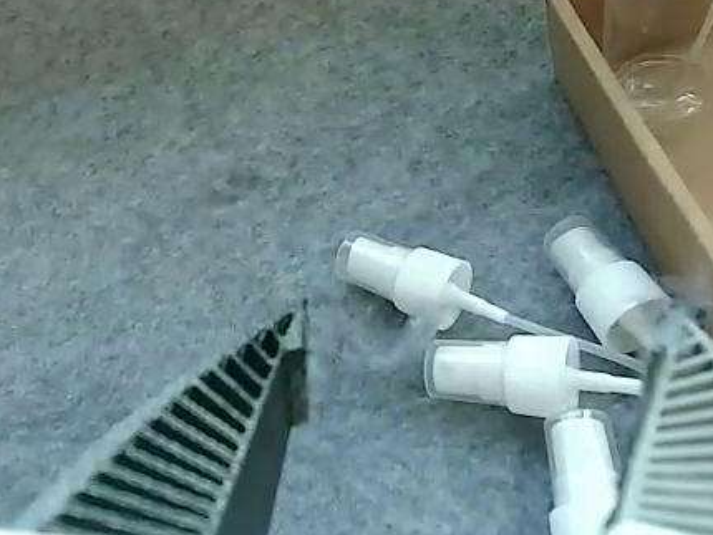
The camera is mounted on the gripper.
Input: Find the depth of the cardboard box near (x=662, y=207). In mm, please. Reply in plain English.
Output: Estimated at 216 millimetres.
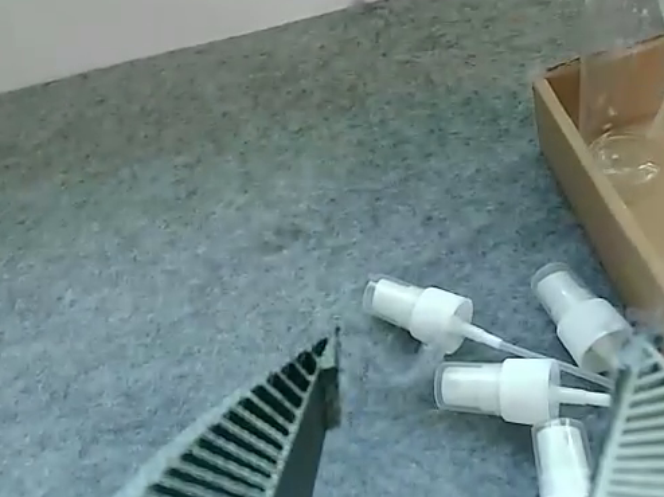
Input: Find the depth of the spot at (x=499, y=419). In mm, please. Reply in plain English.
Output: Estimated at 217 millimetres.
